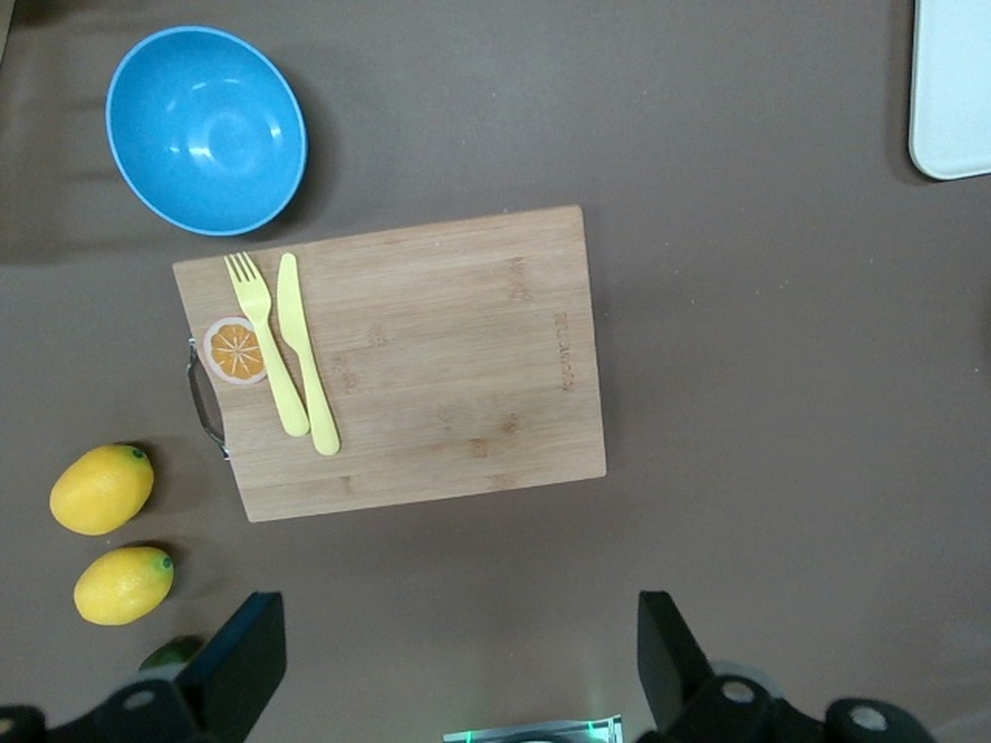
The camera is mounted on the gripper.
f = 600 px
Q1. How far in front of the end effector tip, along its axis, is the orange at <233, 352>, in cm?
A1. 33.3 cm.

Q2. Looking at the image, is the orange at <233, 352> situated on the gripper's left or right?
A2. Left.

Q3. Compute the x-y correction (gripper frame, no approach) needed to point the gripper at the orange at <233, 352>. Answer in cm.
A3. 21.0 cm to the left, 5.5 cm up.

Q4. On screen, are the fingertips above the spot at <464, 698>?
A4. Yes.

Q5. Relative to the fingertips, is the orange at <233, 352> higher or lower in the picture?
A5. Higher.

